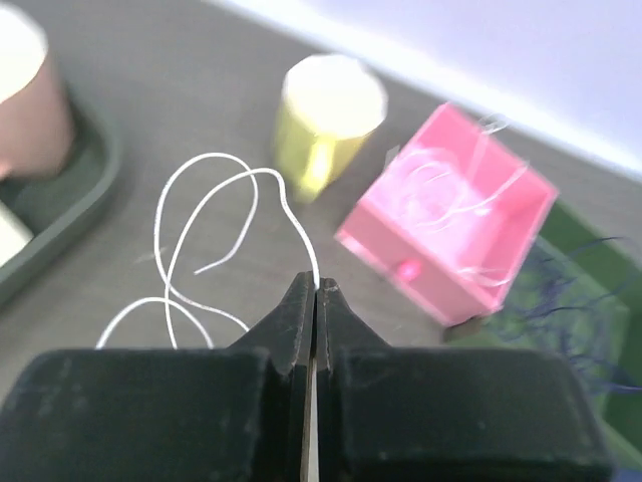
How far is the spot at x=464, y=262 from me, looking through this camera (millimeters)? 423 millimeters.
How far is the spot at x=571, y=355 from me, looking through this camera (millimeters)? 417 millimeters.
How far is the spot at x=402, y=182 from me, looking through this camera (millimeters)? 440 millimeters.
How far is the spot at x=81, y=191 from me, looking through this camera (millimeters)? 337 millimeters.
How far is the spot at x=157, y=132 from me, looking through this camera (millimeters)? 386 millimeters.
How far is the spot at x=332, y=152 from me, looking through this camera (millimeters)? 318 millimeters.
